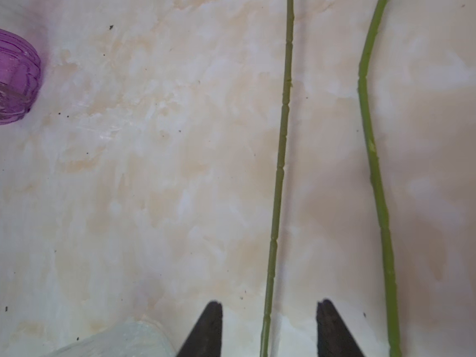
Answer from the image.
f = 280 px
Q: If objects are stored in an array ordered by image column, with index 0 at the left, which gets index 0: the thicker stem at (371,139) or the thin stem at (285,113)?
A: The thin stem
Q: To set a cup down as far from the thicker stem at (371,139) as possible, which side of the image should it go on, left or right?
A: Left
